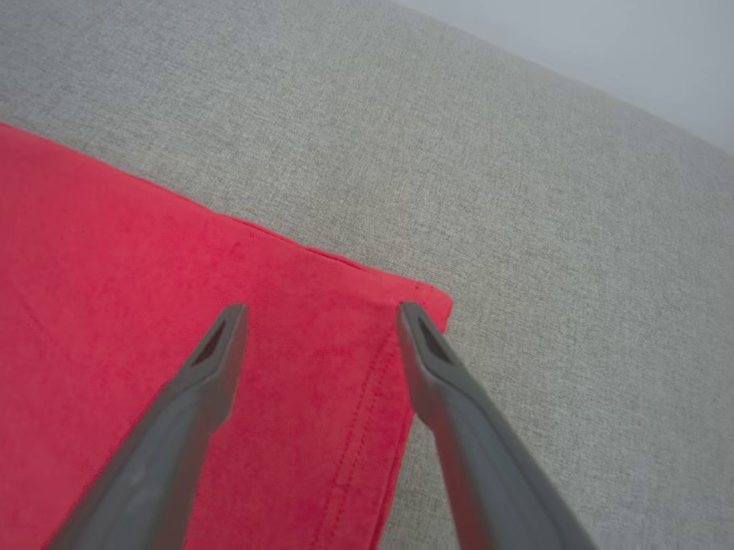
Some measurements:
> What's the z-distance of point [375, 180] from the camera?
~180 millimeters
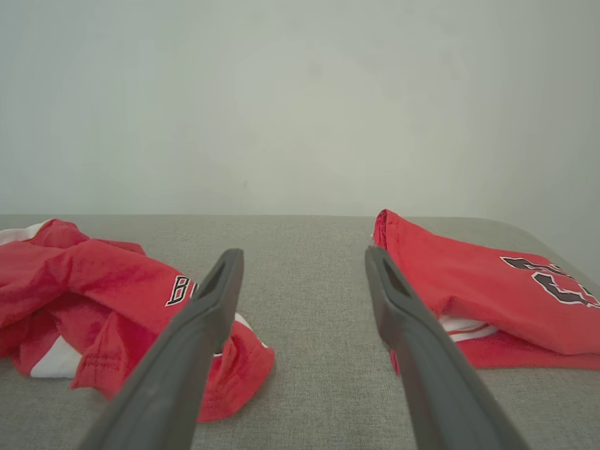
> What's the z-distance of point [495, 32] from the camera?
~501 millimeters
